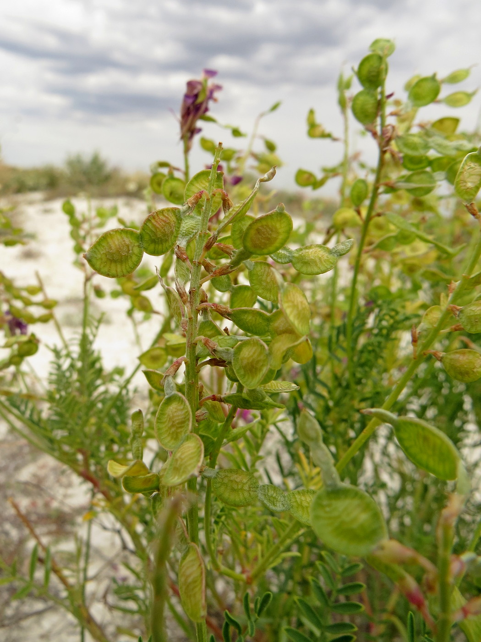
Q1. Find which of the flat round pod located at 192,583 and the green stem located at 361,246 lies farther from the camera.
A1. the green stem

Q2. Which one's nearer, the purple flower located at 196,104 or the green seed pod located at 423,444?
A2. the green seed pod

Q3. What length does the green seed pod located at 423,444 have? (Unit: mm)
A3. ~12 millimetres

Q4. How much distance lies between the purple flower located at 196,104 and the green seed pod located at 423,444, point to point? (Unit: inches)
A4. ~4.4 inches

